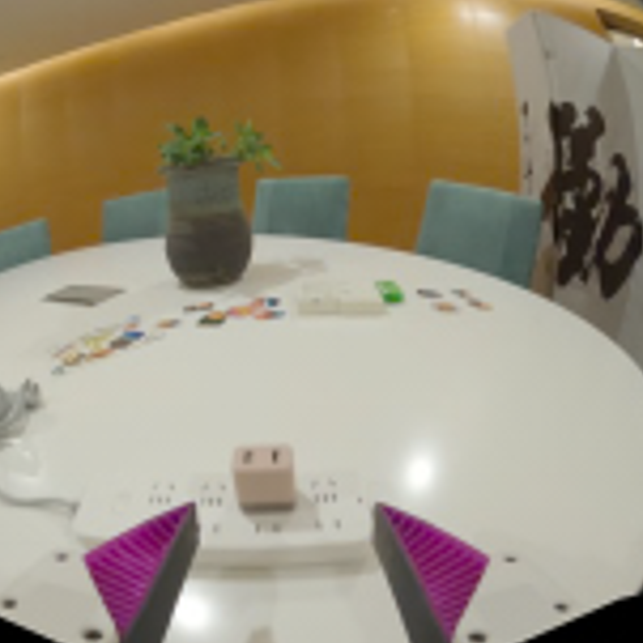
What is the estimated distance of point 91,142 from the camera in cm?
248.1

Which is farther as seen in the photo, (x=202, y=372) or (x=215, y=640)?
(x=202, y=372)

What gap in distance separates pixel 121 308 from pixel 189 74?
9.329 ft

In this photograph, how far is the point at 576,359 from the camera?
0.500m

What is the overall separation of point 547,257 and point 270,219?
1.264 m

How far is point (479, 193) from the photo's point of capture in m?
1.238

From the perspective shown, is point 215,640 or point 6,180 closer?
point 215,640

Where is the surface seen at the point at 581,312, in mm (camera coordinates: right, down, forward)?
(1089, -76, 1274)

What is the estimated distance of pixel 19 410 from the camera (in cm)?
33.6

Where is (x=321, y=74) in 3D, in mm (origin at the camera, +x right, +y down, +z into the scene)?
(46, -1903, 2377)

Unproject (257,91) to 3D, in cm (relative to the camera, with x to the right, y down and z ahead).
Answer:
(-46.1, -188.2, 255.6)

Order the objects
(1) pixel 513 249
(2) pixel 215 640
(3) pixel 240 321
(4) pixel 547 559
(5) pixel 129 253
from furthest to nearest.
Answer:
(5) pixel 129 253 → (1) pixel 513 249 → (3) pixel 240 321 → (4) pixel 547 559 → (2) pixel 215 640

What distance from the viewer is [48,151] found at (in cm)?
232.3

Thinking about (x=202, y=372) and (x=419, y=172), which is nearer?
(x=202, y=372)

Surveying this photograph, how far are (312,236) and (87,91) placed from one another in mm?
2636

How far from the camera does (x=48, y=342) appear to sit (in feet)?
1.871

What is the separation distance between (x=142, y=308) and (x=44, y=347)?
0.223 m

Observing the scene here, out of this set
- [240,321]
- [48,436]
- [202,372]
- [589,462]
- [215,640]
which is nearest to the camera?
[215,640]

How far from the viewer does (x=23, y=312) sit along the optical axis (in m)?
0.756

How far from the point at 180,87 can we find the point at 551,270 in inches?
118.52

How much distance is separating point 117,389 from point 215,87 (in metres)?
3.036

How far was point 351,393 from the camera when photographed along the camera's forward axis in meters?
0.428

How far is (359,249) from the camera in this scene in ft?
3.737
